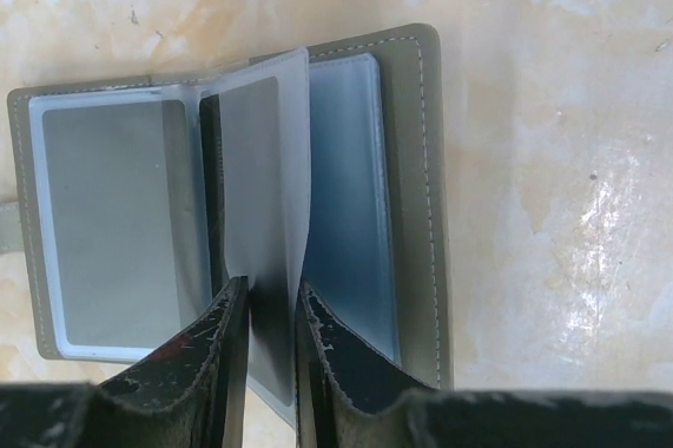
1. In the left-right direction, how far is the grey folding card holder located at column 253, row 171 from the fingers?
0.5 centimeters to the left
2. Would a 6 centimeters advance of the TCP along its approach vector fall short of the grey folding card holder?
No
